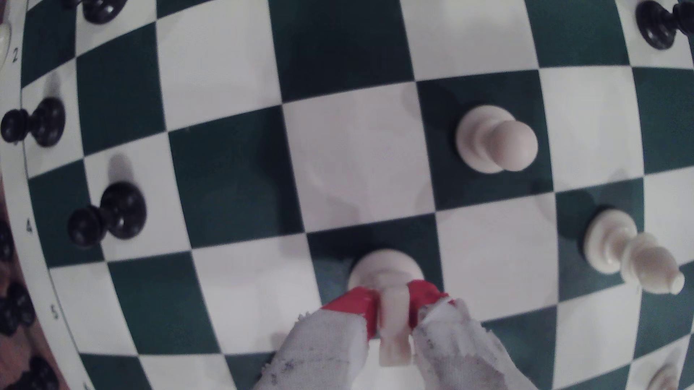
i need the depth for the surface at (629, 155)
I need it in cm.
12.0
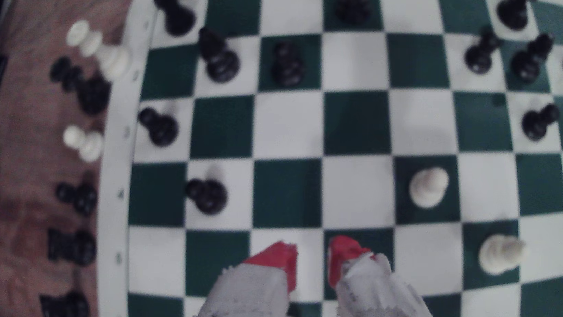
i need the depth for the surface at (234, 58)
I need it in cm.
23.3
